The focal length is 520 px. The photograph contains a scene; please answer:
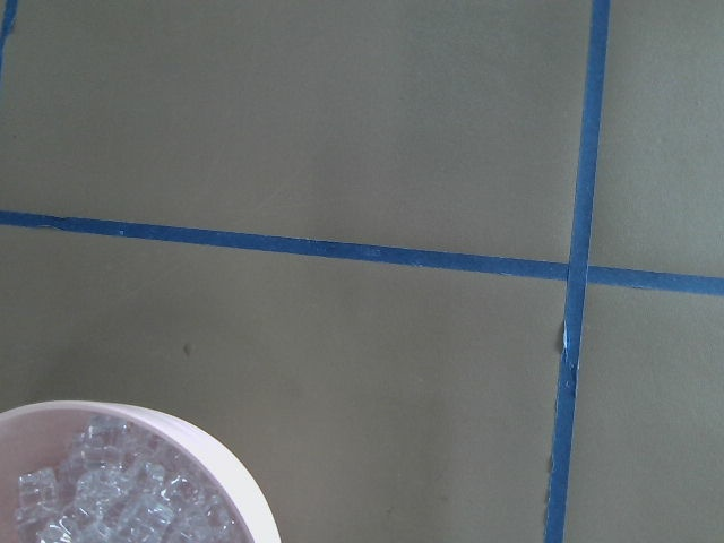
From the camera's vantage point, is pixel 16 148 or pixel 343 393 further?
pixel 16 148

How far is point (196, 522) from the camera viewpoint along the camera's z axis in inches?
10.82

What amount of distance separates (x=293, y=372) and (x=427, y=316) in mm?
90

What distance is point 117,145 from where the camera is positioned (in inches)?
13.89

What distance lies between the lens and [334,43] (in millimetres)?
337

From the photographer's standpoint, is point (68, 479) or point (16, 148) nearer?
point (68, 479)

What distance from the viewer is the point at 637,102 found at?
1.012ft

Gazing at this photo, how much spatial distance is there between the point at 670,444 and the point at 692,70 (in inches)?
8.51

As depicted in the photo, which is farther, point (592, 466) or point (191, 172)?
point (191, 172)

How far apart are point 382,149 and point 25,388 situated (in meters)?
0.285

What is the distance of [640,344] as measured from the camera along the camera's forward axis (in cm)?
29.8

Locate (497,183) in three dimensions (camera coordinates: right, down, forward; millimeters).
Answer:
(81, -52, 316)

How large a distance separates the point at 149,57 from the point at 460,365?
0.289 meters

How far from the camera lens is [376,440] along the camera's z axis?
314 millimetres

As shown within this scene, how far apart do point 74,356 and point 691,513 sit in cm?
38.6

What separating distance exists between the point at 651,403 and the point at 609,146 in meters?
0.150

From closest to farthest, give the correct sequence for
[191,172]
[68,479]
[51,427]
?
[51,427] < [68,479] < [191,172]

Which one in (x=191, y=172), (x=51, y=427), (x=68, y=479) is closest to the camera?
(x=51, y=427)

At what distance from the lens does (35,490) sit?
0.296 meters

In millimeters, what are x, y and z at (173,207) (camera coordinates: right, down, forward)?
(-125, -41, 344)

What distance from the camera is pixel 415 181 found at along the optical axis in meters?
0.323

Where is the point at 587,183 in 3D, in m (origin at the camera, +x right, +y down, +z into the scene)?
(0.132, -0.051, 0.309)

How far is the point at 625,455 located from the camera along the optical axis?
0.295 m
